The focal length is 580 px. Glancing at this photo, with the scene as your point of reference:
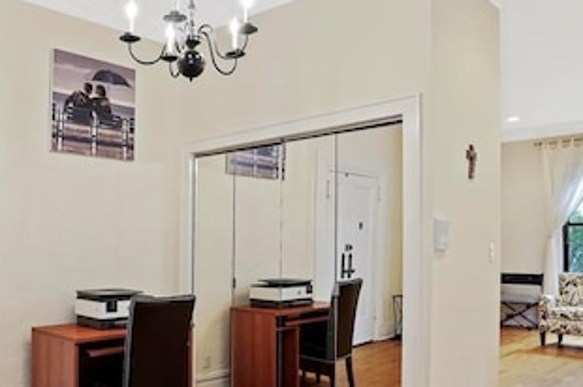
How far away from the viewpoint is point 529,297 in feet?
30.6

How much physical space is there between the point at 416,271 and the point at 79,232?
2211mm

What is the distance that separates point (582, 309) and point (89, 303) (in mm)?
6608

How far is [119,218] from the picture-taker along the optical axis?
4.12 meters

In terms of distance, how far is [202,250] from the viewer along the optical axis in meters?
4.56

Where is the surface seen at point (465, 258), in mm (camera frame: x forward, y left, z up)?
(3764, -1023, -410)

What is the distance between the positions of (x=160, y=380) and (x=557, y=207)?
7610 millimetres

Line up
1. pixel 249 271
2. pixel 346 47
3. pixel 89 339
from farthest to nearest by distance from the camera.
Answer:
1. pixel 249 271
2. pixel 346 47
3. pixel 89 339

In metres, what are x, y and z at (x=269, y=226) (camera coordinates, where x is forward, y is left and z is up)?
(4.30, 0.18, -0.25)

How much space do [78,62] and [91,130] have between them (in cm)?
47

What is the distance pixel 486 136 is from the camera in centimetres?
409

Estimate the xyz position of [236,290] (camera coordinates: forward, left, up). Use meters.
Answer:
(4.46, 0.45, -0.76)

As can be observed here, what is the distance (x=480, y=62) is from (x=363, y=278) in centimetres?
157

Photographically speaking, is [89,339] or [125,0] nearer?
[89,339]

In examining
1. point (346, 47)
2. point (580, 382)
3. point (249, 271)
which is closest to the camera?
point (346, 47)

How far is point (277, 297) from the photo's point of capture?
417 centimetres

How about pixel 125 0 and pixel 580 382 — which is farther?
pixel 580 382

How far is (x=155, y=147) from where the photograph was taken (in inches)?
175

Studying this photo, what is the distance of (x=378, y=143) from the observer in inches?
145

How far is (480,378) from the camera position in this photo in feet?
12.9

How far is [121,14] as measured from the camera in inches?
162

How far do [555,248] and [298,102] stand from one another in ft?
21.8

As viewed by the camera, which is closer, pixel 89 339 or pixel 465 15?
pixel 89 339
